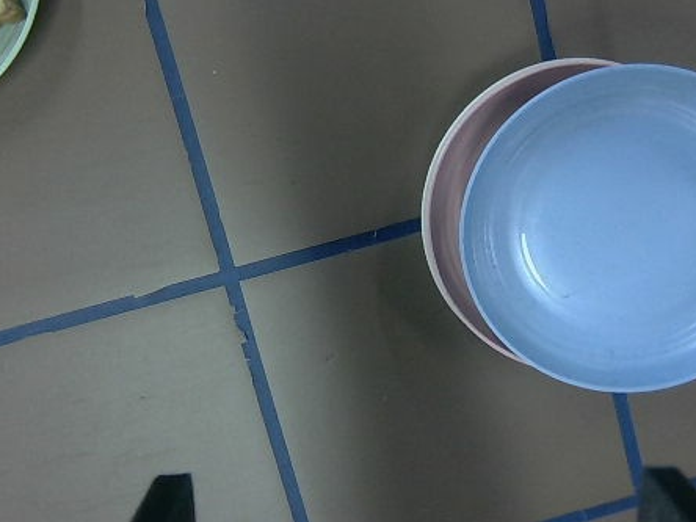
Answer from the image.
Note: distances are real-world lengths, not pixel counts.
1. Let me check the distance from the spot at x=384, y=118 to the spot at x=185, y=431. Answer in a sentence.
Measured in 3D, the distance from the spot at x=384, y=118 to the spot at x=185, y=431 is 25.4 cm.
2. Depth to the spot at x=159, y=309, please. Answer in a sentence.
The camera sees the spot at x=159, y=309 at a depth of 49.2 cm.
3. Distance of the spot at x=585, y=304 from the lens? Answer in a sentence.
Relative to the camera, the spot at x=585, y=304 sits at a depth of 44.7 cm.
